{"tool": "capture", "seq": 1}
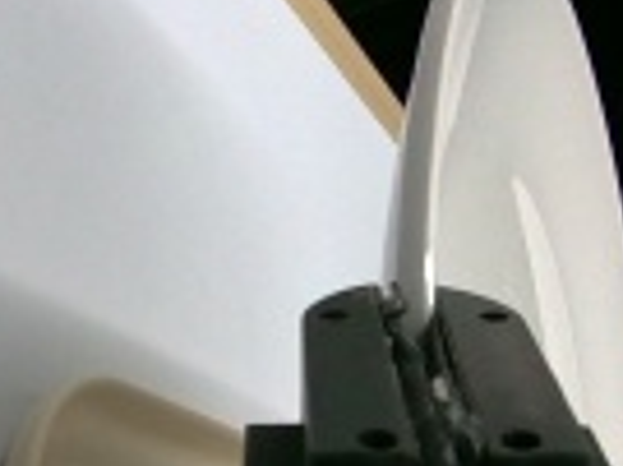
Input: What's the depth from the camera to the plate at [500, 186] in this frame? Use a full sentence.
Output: Seen from the camera, the plate at [500, 186] lies at a depth of 23.3 cm.
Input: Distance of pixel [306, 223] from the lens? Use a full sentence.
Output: Pixel [306, 223] sits 45.9 cm from the camera.
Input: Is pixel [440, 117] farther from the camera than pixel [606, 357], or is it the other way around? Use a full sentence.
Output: For pixel [440, 117] versus pixel [606, 357], the deeper object is pixel [606, 357].
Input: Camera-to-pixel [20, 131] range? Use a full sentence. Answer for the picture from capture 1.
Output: The estimated depth of pixel [20, 131] from the camera is 26.2 cm.
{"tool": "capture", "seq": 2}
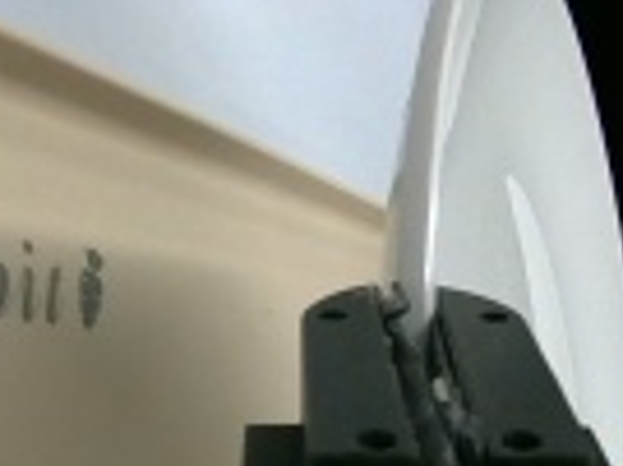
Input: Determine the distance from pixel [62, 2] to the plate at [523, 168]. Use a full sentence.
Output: The 3D distance between pixel [62, 2] and the plate at [523, 168] comes to 12.1 cm.
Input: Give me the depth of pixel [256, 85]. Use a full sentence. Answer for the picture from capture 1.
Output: The z-distance from the camera to pixel [256, 85] is 44.2 cm.
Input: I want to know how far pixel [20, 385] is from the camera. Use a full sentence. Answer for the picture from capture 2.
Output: From the lens, pixel [20, 385] is about 20.4 cm away.
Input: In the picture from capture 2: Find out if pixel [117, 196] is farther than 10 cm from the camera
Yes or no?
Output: yes
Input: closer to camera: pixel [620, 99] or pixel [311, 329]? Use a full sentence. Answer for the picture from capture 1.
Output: Of pixel [620, 99] and pixel [311, 329], the shallower in depth is pixel [311, 329].
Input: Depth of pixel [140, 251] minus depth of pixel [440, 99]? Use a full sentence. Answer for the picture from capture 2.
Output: Behind pixel [440, 99], at a greater camera distance, sits pixel [140, 251], by 9.8 cm.
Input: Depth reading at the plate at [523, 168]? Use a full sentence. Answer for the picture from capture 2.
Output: The range from the camera to the plate at [523, 168] is 23.9 cm.
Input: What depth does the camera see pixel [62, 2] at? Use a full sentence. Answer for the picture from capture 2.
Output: The camera is separated from pixel [62, 2] by 25.5 cm.
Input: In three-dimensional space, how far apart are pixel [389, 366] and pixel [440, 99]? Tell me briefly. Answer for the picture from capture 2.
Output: Straight-line distance, pixel [389, 366] to pixel [440, 99]: 7.1 cm.
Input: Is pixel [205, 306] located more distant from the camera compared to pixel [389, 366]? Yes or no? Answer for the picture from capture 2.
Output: yes
